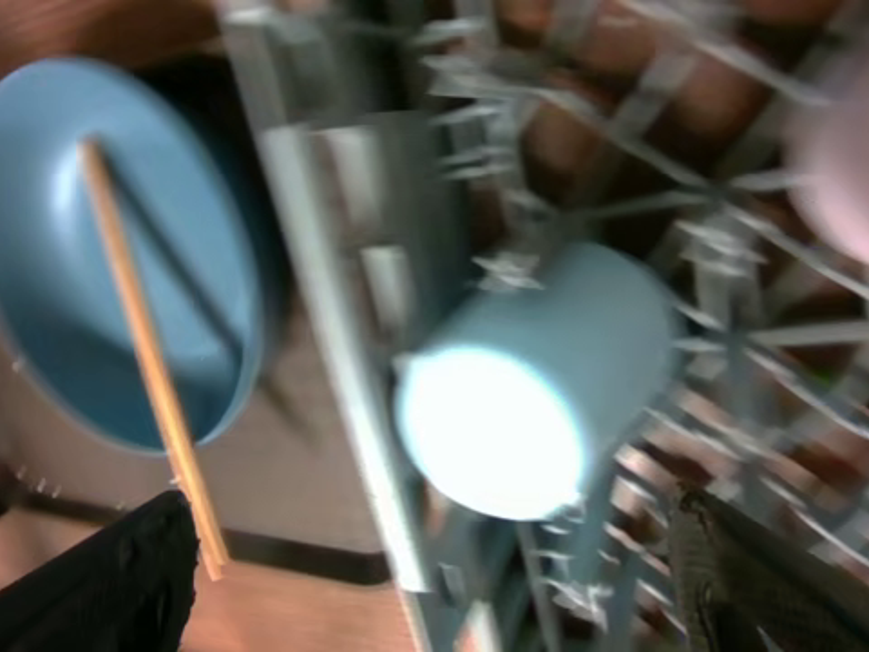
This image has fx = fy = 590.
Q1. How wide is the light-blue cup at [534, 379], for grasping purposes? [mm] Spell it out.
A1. fifty-eight millimetres

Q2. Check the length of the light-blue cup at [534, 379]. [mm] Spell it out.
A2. one hundred two millimetres

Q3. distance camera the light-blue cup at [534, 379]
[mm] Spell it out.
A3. one hundred forty-eight millimetres

